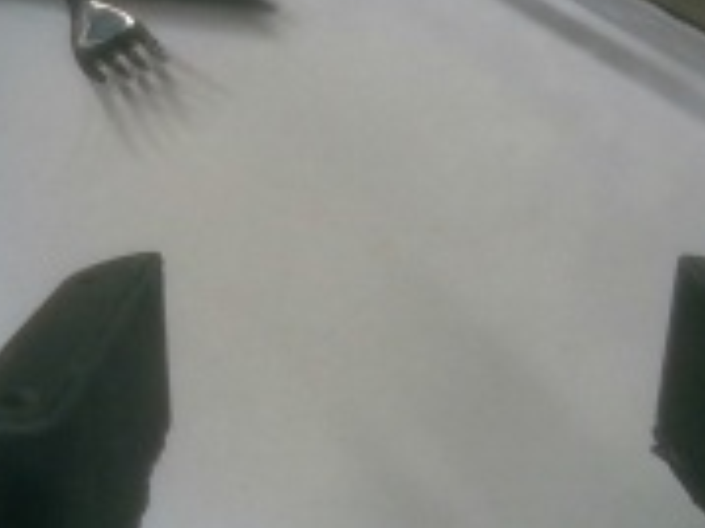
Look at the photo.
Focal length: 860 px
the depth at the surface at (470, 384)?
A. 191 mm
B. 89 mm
A. 191 mm
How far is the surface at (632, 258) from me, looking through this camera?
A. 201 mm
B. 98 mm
A. 201 mm
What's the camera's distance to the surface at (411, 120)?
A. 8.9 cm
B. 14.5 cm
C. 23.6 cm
C. 23.6 cm
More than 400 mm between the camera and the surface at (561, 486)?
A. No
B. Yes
A. No
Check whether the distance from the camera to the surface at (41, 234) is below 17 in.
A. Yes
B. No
A. Yes
